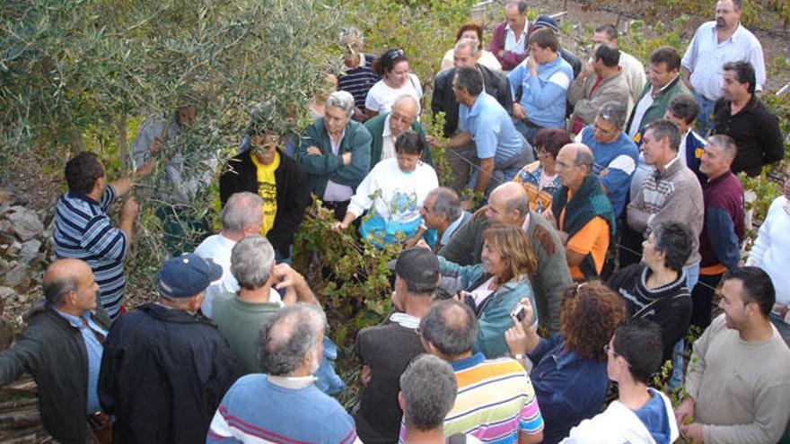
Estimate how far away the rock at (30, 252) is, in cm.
808.6
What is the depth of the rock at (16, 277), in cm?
773.4
